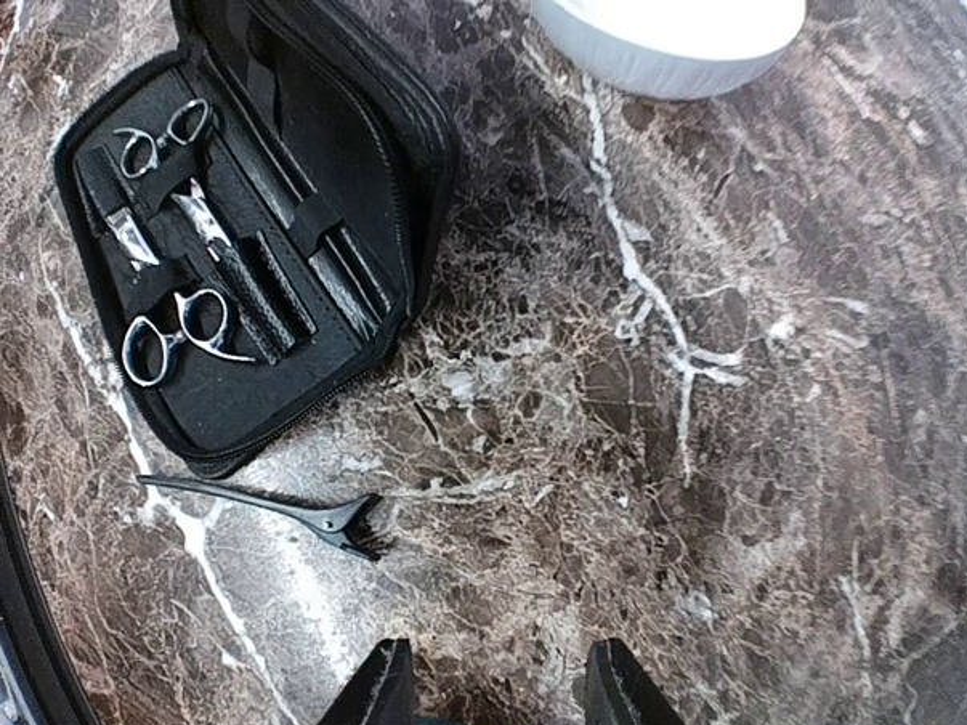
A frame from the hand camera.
With the camera turning leftward, would whatever is at the centre of the current view leave the shot earlier or later than the black zip case seen at x=258, y=260?

earlier

If the white round bowl seen at x=661, y=48 were knocked straight sideways toward the farther of the photo's left and right edges, which edge would it head for, left or right?

left

